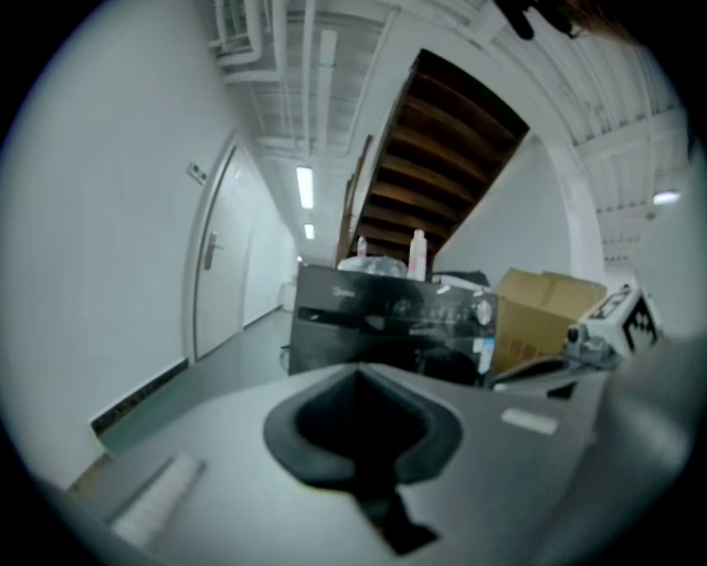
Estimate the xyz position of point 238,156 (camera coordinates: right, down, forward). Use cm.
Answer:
(-110.7, -122.7, 115.9)

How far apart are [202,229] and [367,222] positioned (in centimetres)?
162.7

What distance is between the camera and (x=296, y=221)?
11.829ft

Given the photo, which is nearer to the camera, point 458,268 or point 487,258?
point 487,258

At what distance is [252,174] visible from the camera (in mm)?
1544

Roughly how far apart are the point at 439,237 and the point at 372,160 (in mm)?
1274

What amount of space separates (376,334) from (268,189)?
270.2 cm

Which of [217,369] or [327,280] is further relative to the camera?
[217,369]

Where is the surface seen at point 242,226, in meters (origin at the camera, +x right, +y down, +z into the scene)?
(-1.283, -0.677, 1.647)

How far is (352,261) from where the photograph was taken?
133.0cm

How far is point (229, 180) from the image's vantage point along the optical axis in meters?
1.167

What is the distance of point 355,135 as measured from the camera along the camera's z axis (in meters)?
1.371

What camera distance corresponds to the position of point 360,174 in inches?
67.20

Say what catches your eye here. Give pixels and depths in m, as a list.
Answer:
- door [215, 286]: 1.313 m
- machine [387, 321]: 0.354 m

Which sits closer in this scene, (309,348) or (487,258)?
(309,348)

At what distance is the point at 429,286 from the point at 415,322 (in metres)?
0.088

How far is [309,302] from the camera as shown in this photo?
1.147ft

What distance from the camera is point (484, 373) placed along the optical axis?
39.7cm
